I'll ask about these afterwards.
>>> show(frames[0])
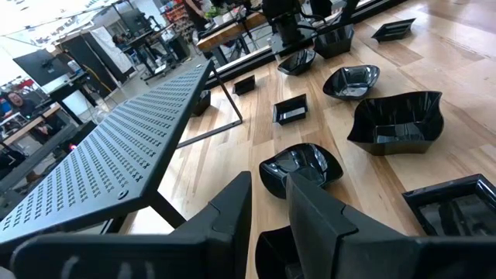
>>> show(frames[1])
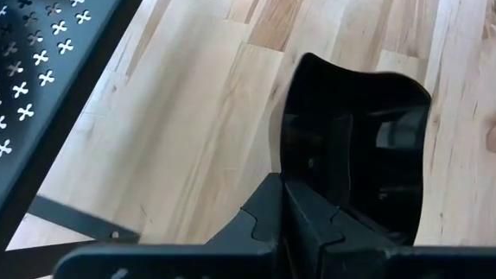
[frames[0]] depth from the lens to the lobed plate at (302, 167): 0.297 meters
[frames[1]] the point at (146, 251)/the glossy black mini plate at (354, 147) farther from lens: The glossy black mini plate at (354, 147)
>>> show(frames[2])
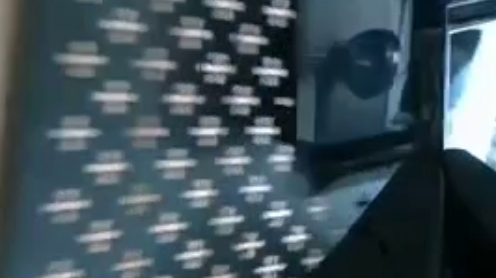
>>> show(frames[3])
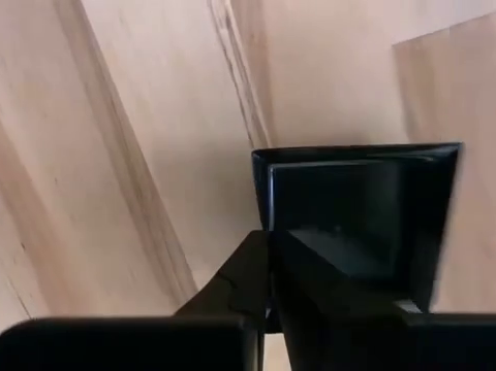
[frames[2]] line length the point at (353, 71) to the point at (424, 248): 0.110 meters
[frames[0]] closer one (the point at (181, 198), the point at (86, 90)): The point at (181, 198)
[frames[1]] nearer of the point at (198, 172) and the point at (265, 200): The point at (265, 200)
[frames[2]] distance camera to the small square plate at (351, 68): 0.173 meters
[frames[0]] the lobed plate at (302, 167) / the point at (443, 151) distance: 0.147 meters
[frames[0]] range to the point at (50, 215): 0.229 meters
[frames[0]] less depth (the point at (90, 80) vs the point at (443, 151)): The point at (443, 151)
